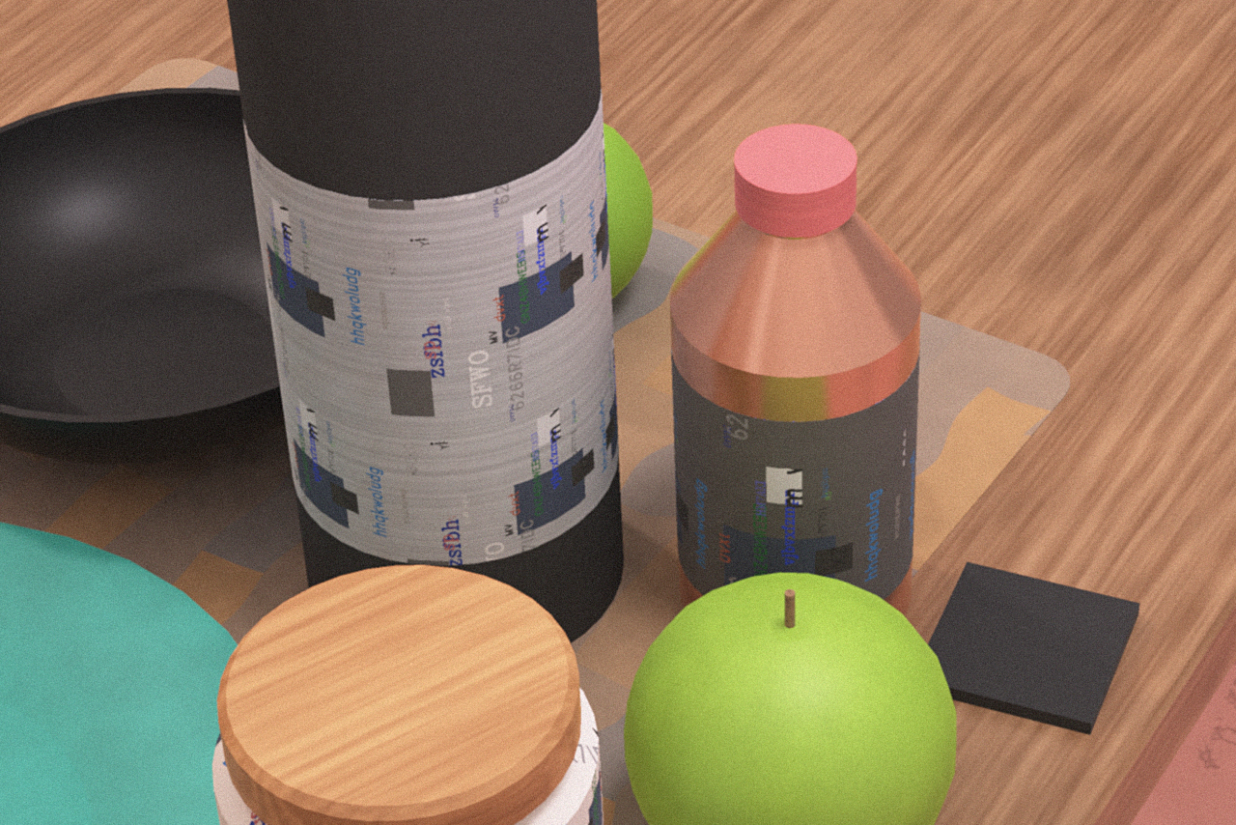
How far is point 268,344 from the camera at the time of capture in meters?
0.908

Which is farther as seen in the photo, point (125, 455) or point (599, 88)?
point (125, 455)

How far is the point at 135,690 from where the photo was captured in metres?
0.784

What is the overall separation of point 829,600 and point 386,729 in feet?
0.526

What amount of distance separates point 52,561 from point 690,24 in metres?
0.342

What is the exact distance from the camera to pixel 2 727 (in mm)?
785

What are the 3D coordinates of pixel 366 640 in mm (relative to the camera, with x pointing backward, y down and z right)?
(-602, 46, -51)

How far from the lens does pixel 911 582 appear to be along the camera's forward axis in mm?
812

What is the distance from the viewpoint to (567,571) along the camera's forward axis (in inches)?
31.14

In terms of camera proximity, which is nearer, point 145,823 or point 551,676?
point 551,676

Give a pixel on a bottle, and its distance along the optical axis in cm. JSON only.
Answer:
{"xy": [796, 382], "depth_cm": 73.6}

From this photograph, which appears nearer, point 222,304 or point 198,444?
point 198,444

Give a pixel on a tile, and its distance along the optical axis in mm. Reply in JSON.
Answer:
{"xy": [1031, 646], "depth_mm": 794}

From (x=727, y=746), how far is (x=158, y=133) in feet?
1.148

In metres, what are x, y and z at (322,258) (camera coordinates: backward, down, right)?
(-0.720, -0.037, -0.071)

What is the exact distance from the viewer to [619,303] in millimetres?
924

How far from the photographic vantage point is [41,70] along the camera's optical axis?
40.99 inches

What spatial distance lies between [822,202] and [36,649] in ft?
0.808

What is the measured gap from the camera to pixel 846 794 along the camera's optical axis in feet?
2.256
